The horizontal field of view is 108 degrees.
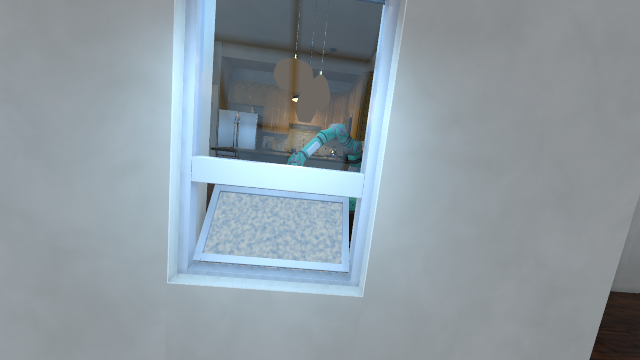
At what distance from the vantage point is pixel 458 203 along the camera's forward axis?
40.70 inches

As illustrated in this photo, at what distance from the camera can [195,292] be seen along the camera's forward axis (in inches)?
40.45

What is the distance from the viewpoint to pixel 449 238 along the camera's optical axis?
41.54 inches

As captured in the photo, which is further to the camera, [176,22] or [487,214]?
[487,214]

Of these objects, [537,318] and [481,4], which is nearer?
[481,4]

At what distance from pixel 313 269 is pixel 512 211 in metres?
0.95

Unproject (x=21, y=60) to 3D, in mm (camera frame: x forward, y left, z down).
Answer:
(864, 1092, -437)

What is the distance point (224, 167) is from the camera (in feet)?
3.37

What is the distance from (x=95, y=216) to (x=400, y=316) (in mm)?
1382

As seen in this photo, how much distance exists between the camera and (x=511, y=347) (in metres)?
1.16

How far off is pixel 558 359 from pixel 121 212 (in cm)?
215.3

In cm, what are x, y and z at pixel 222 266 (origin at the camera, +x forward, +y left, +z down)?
(113.9, 47.0, 41.7)

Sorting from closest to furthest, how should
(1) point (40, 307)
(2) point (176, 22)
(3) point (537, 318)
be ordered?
(2) point (176, 22), (1) point (40, 307), (3) point (537, 318)

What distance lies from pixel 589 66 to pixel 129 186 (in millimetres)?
1947

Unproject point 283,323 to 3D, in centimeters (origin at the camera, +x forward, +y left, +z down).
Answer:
(107.1, 16.6, 65.1)

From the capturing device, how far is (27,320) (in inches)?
39.57

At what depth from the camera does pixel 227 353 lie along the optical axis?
42.43 inches

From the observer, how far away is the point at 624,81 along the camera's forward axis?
99.6cm

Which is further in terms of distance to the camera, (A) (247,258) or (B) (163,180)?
(A) (247,258)

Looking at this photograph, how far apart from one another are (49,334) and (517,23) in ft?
7.68

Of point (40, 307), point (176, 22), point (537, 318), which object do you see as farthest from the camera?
point (537, 318)

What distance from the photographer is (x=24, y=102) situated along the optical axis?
88.4 centimetres

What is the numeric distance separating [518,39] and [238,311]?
1.64 m
